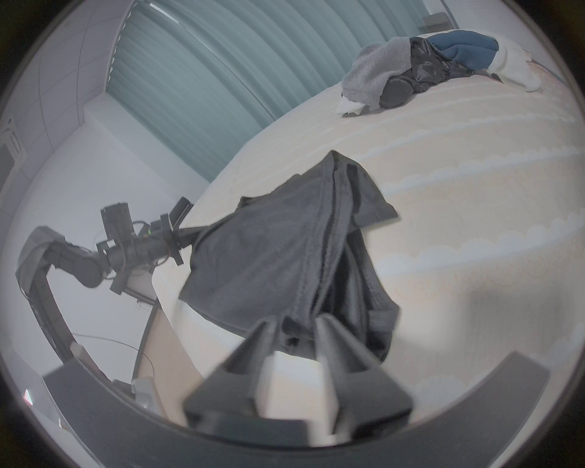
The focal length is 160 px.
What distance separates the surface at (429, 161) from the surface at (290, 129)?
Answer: 21.2 inches.
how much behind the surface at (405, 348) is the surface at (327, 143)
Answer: 7.9 inches.
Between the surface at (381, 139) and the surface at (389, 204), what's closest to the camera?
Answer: The surface at (389, 204).
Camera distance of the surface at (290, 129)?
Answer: 20.7 inches.
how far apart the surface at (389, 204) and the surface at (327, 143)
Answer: 8.1 inches.
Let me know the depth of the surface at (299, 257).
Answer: 5.6 inches.
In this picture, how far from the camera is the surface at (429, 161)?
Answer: 4.5 inches.
